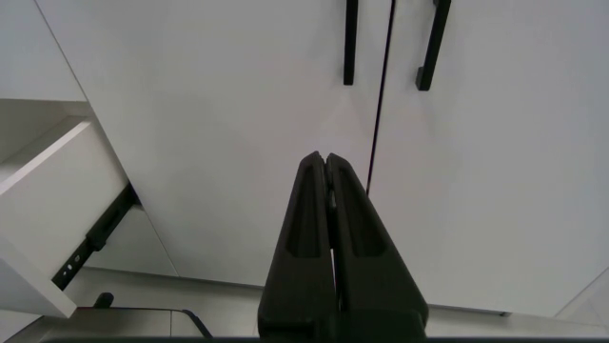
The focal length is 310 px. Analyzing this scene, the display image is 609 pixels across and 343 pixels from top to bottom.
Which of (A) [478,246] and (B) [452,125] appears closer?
(B) [452,125]

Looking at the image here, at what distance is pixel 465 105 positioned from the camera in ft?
1.187

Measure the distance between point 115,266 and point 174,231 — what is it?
0.821 ft

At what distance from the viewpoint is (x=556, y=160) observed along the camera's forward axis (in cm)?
39.6

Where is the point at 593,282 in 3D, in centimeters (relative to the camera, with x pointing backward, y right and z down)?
(-54.5, 51.8, 19.4)

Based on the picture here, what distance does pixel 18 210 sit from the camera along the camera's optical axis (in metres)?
0.360

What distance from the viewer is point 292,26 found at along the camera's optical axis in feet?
1.069

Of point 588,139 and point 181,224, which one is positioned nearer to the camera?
point 588,139

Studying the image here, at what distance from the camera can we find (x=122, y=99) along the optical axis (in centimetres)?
41.1

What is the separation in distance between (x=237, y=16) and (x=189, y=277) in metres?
0.585

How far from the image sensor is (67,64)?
1.272 feet

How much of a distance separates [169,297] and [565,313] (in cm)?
85.5

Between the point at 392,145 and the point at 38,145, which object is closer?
the point at 392,145

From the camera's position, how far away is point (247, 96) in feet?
1.267

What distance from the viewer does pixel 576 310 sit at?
0.609 m

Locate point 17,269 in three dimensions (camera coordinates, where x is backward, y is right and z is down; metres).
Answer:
(-0.354, -0.331, 0.110)

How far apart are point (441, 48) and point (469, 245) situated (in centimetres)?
35.0
